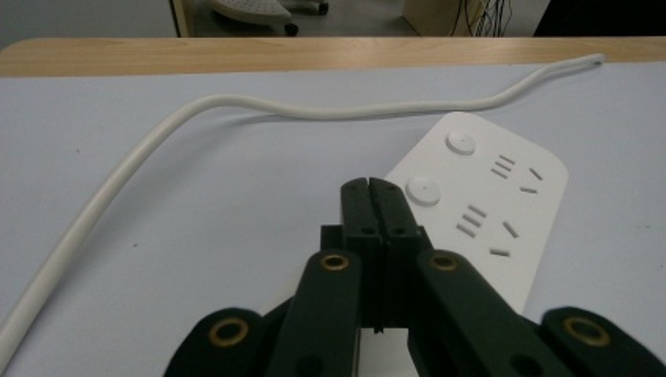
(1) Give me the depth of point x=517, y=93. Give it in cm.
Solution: 26.5
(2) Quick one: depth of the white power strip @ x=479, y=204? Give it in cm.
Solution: 14.3
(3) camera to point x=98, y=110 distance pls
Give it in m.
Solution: 0.196
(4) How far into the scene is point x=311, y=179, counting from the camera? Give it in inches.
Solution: 7.2
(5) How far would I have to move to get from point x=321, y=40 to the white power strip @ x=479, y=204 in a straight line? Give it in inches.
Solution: 10.0
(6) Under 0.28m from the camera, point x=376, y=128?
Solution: yes
